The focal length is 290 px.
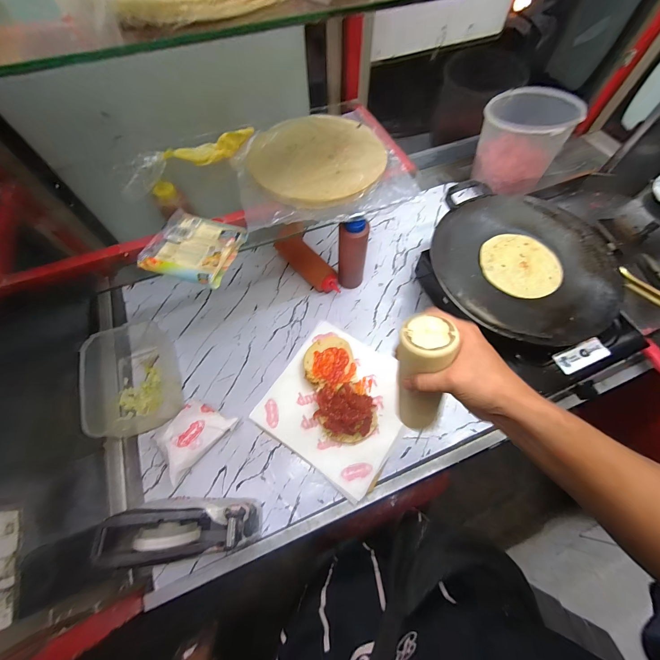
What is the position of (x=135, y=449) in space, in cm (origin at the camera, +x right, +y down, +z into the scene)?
(-35.7, 21.9, 52.6)

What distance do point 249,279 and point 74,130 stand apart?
392 mm

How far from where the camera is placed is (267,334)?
0.625m

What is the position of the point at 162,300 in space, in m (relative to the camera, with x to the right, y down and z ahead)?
(-0.379, -0.067, 0.650)

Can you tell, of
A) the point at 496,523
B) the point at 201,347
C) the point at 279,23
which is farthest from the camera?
the point at 496,523

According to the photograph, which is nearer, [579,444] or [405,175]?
[579,444]

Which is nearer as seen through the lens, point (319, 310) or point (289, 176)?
point (289, 176)

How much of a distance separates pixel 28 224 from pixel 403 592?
81.1 centimetres

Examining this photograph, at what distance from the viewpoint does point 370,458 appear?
0.507 metres

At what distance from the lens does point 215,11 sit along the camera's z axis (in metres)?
0.210

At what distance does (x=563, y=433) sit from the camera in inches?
10.21

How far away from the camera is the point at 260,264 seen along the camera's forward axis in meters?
0.700

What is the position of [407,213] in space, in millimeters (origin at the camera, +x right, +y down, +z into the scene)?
(208, -312, 769)

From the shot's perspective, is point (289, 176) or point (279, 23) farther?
point (289, 176)

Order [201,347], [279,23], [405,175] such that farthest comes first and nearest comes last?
[201,347]
[405,175]
[279,23]

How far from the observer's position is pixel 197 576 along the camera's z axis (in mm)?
446

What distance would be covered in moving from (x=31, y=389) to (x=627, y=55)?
158.2 centimetres

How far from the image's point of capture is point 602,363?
50.2cm

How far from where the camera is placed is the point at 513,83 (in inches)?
28.31

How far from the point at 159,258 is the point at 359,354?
39.3 cm

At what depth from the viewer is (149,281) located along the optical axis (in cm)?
67.4

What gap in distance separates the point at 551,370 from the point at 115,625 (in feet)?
2.424

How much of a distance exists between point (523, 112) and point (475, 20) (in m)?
0.252
